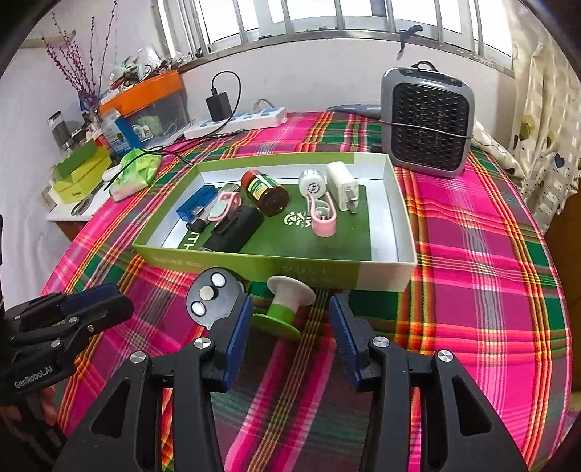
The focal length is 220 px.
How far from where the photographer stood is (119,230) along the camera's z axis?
268 millimetres

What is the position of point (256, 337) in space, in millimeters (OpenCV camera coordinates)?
(-22, 65, 144)

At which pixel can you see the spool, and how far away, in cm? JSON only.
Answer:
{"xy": [287, 305], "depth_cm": 13.2}

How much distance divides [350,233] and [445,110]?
0.18m

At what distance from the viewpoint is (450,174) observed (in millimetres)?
216

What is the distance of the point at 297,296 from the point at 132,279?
0.18m

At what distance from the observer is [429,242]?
0.17m

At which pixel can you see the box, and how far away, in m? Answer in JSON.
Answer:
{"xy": [276, 263], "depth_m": 0.146}

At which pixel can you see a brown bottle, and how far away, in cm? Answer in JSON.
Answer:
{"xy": [267, 192], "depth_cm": 19.9}

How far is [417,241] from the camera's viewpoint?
0.571ft

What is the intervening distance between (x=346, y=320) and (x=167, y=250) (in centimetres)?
14.9

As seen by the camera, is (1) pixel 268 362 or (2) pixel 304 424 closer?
(2) pixel 304 424

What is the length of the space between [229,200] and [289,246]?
0.268ft

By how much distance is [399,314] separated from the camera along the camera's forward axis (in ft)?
0.45

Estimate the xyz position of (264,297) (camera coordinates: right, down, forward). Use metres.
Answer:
(-0.018, 0.040, 0.163)

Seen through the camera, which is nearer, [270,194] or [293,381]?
[293,381]

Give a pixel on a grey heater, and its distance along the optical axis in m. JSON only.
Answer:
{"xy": [429, 120], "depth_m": 0.183}

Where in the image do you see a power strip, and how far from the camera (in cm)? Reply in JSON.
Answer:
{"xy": [236, 122], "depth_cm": 42.4}

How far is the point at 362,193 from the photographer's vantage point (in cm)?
22.4

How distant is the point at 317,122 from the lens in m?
0.41

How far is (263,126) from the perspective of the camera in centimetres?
41.9
